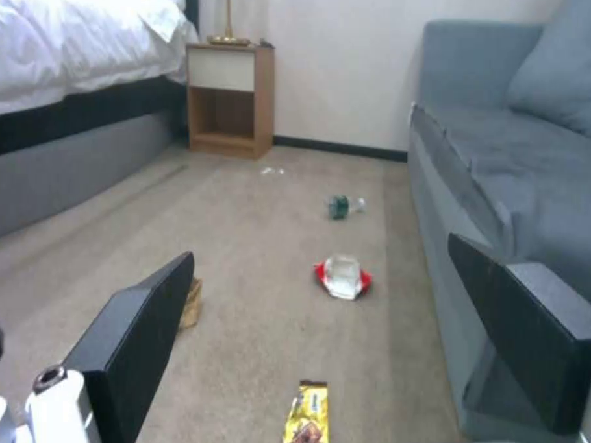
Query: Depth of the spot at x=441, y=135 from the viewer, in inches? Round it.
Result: 33
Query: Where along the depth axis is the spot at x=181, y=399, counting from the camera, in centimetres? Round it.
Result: 57
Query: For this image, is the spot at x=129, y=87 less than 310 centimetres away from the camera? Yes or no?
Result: yes
